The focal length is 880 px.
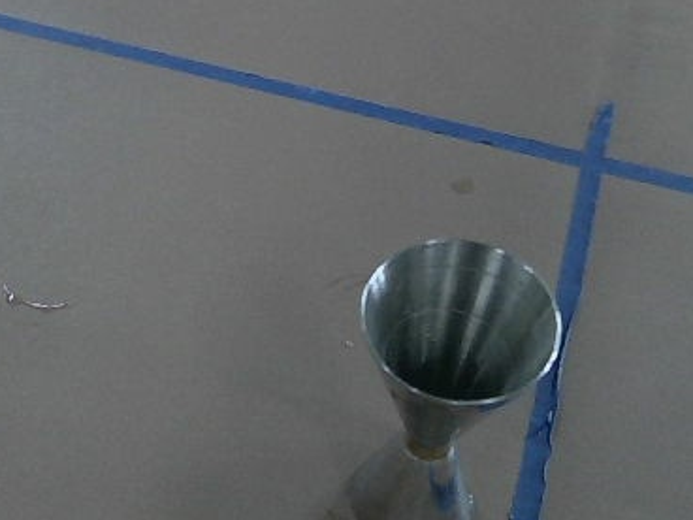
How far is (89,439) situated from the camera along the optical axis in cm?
31.1

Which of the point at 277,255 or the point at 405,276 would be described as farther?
the point at 277,255

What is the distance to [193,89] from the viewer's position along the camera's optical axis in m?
0.423

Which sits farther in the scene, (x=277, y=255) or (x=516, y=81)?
(x=516, y=81)

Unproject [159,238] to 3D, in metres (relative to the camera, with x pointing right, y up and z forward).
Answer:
(-0.079, 0.009, 0.368)

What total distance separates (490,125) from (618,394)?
14.6 centimetres

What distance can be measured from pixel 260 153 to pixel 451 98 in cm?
9.7

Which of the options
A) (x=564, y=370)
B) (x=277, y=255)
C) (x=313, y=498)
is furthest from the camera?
(x=277, y=255)

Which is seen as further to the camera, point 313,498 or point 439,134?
point 439,134

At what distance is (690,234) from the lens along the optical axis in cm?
38.2

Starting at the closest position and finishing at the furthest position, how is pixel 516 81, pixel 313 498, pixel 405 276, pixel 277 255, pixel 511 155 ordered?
1. pixel 405 276
2. pixel 313 498
3. pixel 277 255
4. pixel 511 155
5. pixel 516 81

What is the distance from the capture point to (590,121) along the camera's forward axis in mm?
421

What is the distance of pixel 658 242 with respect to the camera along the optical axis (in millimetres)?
379

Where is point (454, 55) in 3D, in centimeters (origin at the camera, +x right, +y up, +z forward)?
(5.4, 10.1, 44.5)

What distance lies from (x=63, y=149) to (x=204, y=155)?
64mm

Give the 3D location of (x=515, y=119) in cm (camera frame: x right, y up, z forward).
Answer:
(7.9, 6.5, 42.0)

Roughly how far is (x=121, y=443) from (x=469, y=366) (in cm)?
13.8

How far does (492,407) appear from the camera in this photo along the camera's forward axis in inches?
7.88

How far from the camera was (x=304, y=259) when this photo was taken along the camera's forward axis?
14.37 inches

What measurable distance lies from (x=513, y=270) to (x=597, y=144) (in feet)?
0.697

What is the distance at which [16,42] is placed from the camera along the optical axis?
43.8 cm

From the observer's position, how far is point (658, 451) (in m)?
0.319

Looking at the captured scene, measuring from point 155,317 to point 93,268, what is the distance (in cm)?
3.7
